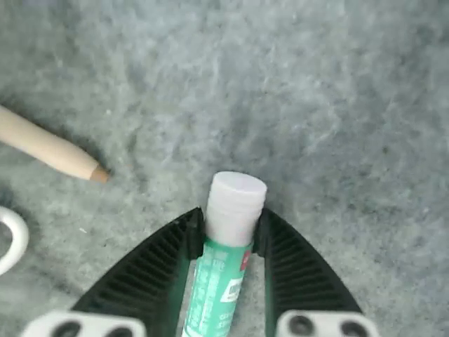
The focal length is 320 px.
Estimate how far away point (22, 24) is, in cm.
11.6
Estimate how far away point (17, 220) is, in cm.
13.2
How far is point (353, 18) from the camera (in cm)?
11.5
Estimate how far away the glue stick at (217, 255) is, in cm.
12.1
